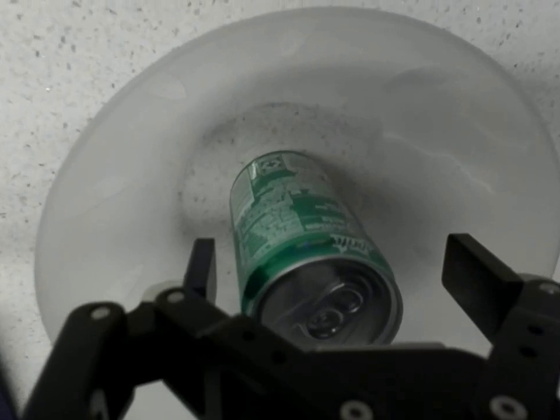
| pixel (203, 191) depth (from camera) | 0.234 m |
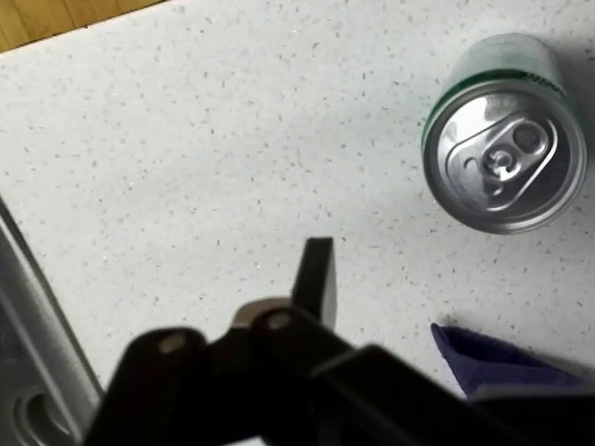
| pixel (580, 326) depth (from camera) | 0.318 m |
